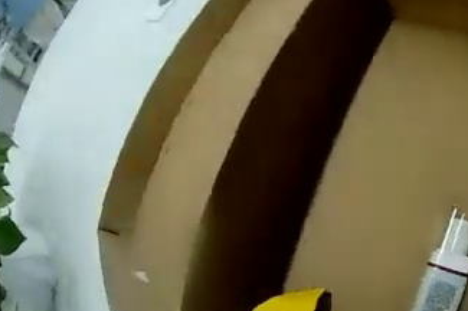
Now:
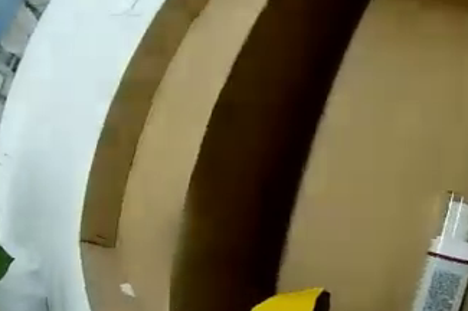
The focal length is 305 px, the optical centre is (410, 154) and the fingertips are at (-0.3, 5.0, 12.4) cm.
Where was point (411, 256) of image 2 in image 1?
[413, 266]
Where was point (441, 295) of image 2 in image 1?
[437, 304]
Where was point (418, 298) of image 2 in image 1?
[415, 306]
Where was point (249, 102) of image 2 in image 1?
[273, 116]
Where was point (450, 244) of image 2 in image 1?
[448, 256]
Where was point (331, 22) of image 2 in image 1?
[352, 46]
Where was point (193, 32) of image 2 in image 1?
[223, 47]
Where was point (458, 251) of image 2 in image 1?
[456, 263]
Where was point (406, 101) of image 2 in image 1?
[418, 123]
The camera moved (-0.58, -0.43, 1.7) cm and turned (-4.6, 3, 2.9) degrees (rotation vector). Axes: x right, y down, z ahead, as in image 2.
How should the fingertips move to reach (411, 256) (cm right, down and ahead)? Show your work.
Match in image 1: (413, 266)
Lens distortion: too large to triangulate
Depth ≈ 19.7 cm
Right of the camera ≈ 0.1 cm
Down from the camera ≈ 6.8 cm
From the fingertips = (right, down, depth) - fingertips = (0.1, 6.8, 19.7) - (-0.3, 5.0, 12.4) = (0.4, 1.8, 7.3) cm
Is that point where the fingertips would close? no
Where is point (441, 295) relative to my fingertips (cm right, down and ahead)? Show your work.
Match in image 1: (437, 304)
Lens distortion: too large to triangulate
Depth ≈ 16.5 cm
Right of the camera ≈ 1.8 cm
Down from the camera ≈ 8.3 cm
From the fingertips = (right, down, depth) - fingertips = (1.8, 8.3, 16.5) - (-0.3, 5.0, 12.4) = (2.1, 3.3, 4.1) cm
Is that point where the fingertips would close? no
